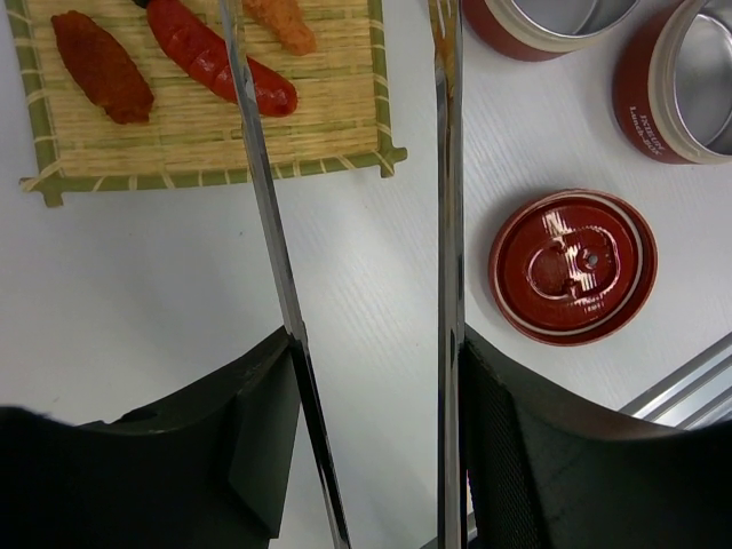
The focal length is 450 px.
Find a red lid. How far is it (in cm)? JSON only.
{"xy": [573, 257], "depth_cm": 33.1}
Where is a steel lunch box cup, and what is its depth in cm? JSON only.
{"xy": [524, 29], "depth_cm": 26.5}
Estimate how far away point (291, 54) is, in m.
0.28
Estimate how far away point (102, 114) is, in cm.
26.3
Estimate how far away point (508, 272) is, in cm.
33.0
